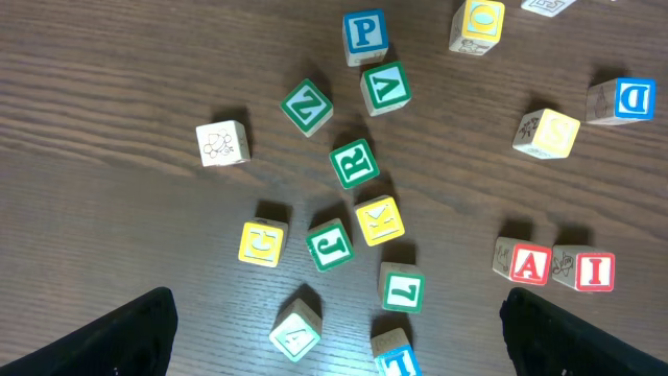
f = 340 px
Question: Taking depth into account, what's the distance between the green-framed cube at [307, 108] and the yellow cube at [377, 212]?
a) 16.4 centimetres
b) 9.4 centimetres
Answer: b

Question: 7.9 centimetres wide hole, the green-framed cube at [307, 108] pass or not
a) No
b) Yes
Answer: b

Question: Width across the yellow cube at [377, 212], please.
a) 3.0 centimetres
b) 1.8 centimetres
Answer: a

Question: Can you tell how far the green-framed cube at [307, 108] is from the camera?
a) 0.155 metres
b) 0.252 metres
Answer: b

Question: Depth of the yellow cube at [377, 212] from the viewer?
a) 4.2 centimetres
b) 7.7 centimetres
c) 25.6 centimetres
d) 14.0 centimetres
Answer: c

